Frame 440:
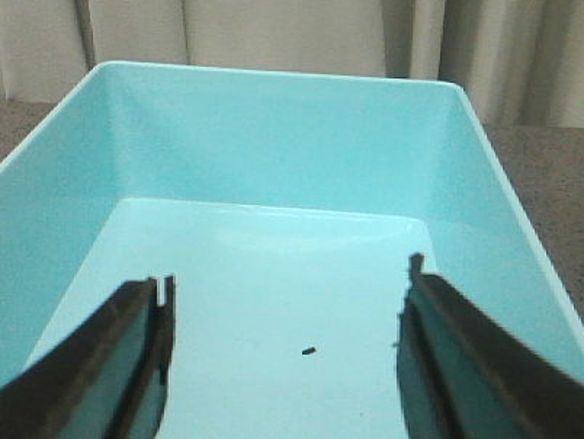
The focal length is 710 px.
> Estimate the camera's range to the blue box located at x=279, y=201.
Looks like 0.499m.
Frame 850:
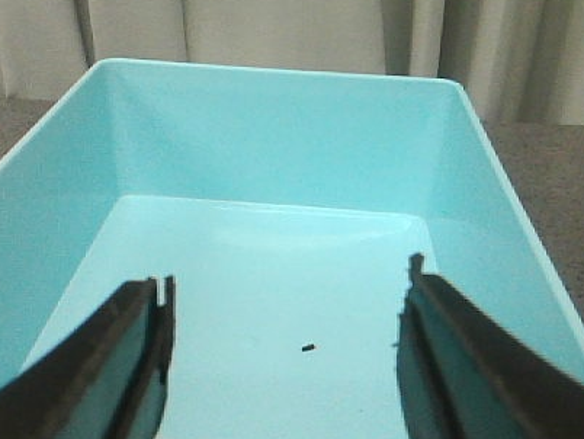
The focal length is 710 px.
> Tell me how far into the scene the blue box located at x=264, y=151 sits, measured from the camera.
About 0.481m from the camera.
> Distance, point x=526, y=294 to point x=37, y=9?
Around 0.496m.
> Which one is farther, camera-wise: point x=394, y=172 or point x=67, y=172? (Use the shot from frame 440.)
Point x=394, y=172, I'd say.
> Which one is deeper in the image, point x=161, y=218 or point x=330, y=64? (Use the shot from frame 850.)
Point x=330, y=64 sits farther back.
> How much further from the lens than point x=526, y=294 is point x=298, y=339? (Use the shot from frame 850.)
About 0.097m.
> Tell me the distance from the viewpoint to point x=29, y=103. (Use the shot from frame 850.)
Maybe 0.645m.
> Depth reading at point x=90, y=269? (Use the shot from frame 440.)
Maybe 0.429m.
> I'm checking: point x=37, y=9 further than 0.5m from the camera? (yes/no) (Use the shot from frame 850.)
Yes.
